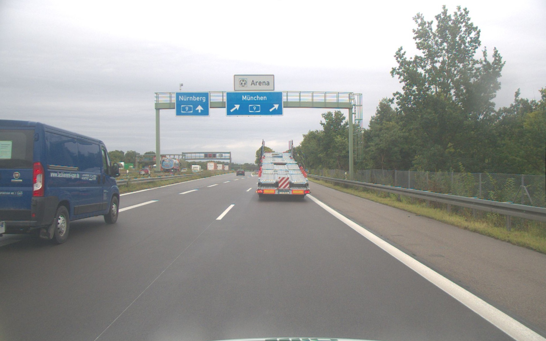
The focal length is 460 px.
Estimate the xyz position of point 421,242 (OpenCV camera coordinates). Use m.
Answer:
(3.02, 1.51, 9.68)

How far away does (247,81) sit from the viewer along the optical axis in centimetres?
4419

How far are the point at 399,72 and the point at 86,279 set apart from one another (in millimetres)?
25720

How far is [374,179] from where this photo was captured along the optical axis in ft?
97.8

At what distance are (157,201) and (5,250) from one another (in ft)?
44.3

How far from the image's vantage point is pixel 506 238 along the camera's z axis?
10.3m

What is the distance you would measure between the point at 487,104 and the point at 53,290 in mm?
26036

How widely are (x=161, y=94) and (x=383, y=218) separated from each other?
34560mm

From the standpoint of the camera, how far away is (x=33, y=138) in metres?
7.75

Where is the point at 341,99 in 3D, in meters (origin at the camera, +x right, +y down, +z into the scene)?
(6.37, -6.42, 45.60)

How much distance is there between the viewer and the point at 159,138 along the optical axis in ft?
144

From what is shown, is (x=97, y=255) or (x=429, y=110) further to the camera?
(x=429, y=110)

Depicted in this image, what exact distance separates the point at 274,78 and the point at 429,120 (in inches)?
785

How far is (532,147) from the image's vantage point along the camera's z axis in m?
28.3

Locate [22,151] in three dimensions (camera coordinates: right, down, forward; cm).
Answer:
(-410, -24, 737)

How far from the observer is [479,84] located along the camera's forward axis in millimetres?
27600

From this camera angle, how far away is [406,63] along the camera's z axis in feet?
92.4

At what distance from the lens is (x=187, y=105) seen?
43800mm

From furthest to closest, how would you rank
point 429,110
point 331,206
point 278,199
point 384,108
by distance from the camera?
1. point 384,108
2. point 429,110
3. point 278,199
4. point 331,206

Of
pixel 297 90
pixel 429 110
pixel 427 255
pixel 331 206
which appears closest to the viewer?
pixel 427 255

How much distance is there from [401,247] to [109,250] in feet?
18.5

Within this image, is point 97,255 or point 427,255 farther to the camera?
point 427,255

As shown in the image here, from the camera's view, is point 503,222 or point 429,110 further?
point 429,110
